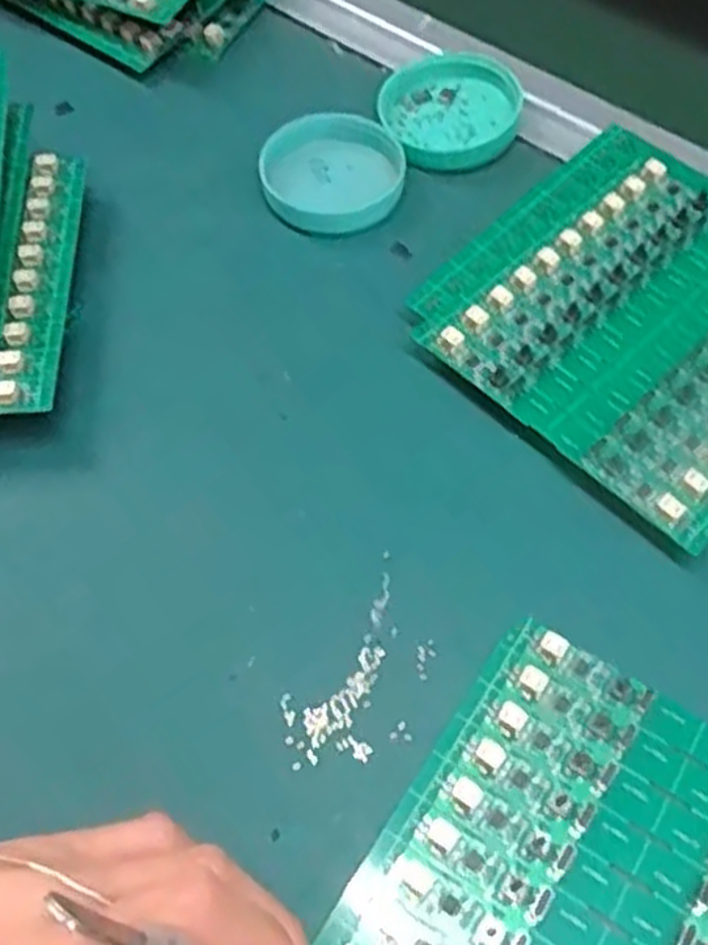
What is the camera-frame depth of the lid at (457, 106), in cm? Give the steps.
Edges: (375, 108), (522, 108)
Actual size parallel to the image plane ≈ 7.0 cm
Size in the image = 522 − 375 = 147 px
Focal length ≈ 920 px
Distance from the camera = focal length × actual size ÷ size in the image = 920 × 7.0 ÷ 147 = 43.8 cm
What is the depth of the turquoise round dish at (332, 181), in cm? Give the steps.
Edges: (257, 174), (406, 174)
Actual size parallel to the image plane ≈ 6.8 cm
Size in the image = 406 − 257 = 149 px
Distance from the camera = focal length × actual size ÷ size in the image = 920 × 6.8 ÷ 149 = 42.0 cm
